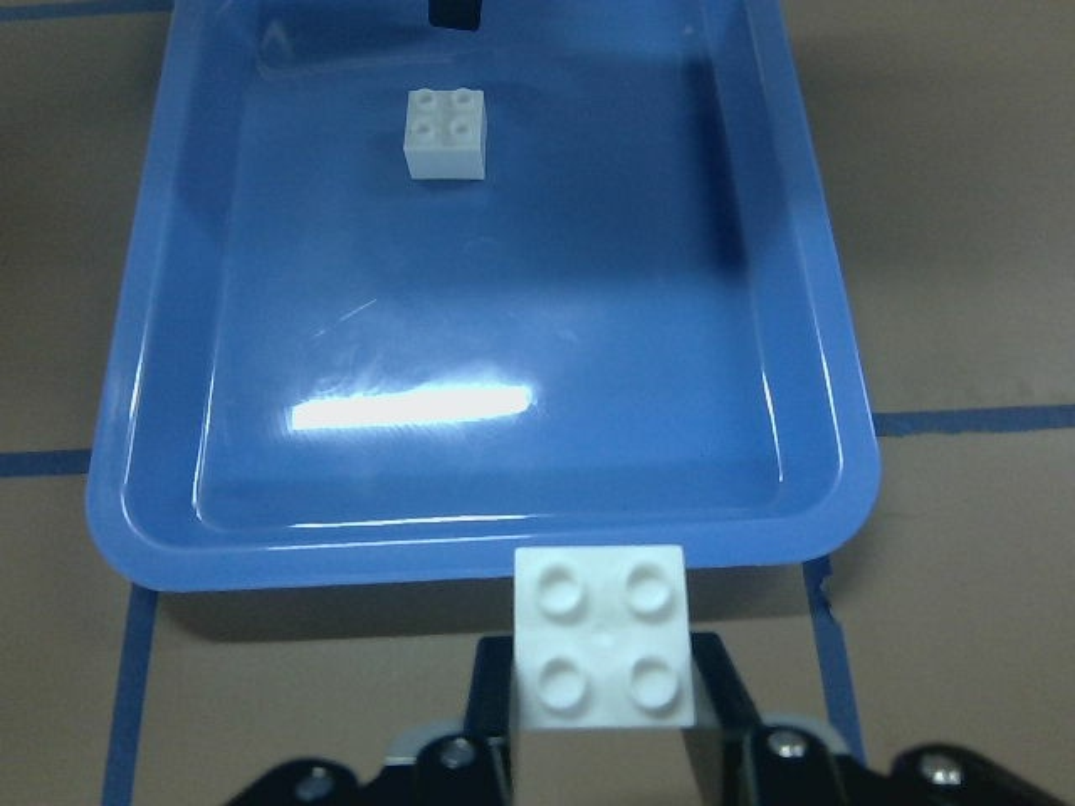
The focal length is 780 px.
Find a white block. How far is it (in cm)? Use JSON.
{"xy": [602, 628], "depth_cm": 14.1}
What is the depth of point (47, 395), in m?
0.31
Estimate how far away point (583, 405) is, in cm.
29.9
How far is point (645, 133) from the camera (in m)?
0.35
